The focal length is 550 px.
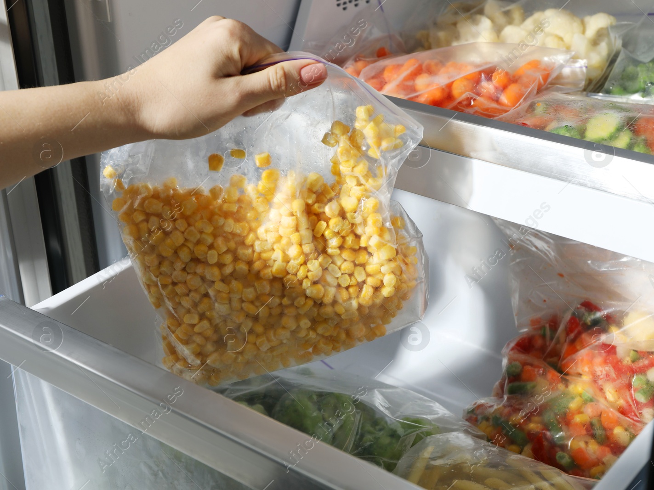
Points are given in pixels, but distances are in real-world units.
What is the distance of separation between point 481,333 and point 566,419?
1.14ft

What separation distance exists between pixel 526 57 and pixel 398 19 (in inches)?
12.1

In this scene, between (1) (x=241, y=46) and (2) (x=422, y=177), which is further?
(2) (x=422, y=177)

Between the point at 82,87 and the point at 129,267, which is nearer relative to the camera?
the point at 82,87

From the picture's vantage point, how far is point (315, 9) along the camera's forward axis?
94cm

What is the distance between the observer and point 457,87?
2.56ft

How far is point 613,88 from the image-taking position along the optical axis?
2.80 feet

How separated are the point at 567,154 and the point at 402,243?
20 centimetres

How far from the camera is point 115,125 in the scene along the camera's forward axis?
56cm

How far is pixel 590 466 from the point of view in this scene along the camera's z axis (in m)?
0.64

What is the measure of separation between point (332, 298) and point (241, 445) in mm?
207

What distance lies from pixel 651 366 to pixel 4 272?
885 mm

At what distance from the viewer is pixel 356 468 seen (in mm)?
456

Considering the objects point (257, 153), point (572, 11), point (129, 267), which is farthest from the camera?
point (572, 11)

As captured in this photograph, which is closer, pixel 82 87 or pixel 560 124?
pixel 82 87

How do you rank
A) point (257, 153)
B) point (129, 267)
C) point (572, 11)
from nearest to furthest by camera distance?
point (257, 153)
point (129, 267)
point (572, 11)

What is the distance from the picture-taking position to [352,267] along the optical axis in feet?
2.07

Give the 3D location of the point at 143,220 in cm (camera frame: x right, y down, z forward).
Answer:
(-20, -3, 62)

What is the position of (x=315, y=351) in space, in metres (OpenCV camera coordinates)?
(-0.01, 0.13, 0.68)

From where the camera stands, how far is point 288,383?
28.6 inches

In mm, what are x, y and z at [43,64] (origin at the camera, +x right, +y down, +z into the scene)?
(-386, -247, 753)

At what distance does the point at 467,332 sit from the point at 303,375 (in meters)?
0.41

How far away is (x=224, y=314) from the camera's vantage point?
2.09 ft
